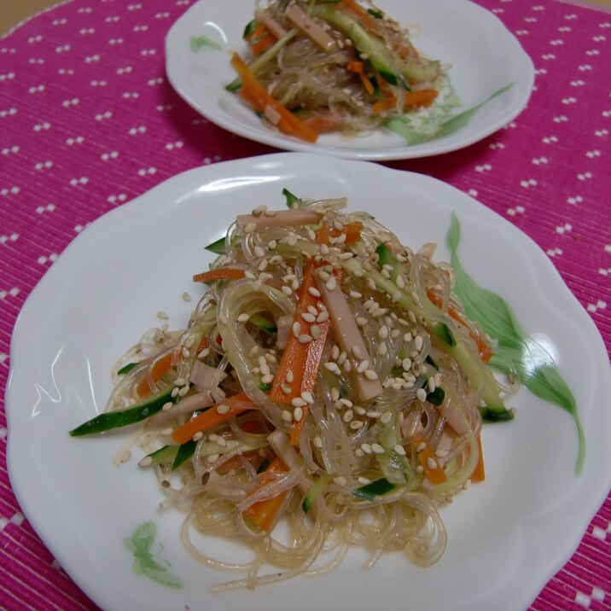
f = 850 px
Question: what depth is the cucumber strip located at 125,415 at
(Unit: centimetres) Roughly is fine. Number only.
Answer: 24

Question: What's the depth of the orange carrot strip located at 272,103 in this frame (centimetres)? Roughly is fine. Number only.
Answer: 35

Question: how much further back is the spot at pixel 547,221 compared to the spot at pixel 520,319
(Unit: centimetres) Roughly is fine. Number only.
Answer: 7

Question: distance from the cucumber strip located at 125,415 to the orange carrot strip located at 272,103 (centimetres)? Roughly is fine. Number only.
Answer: 17

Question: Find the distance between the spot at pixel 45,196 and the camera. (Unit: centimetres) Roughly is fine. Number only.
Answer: 33

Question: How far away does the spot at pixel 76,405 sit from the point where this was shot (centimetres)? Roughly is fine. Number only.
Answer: 24

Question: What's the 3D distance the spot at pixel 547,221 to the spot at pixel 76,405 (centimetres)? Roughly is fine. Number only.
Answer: 19

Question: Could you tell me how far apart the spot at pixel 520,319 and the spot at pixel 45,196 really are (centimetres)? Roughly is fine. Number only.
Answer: 19

